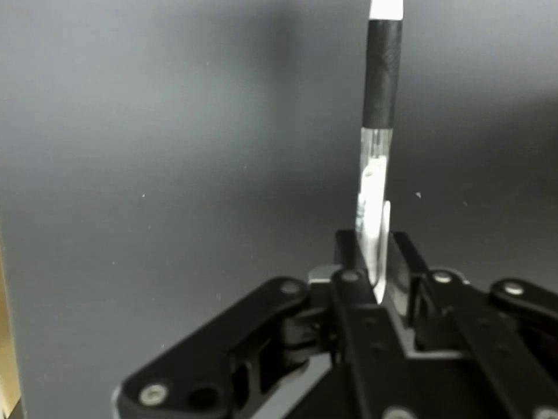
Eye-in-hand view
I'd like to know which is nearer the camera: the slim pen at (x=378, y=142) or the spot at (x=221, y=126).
the slim pen at (x=378, y=142)
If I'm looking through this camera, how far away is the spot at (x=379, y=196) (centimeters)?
16 cm
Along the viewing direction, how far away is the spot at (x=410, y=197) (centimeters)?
23 cm
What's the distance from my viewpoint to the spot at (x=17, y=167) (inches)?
8 in
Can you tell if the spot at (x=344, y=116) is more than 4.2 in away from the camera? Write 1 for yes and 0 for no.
1
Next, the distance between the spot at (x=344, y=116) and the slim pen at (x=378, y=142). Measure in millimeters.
67 mm
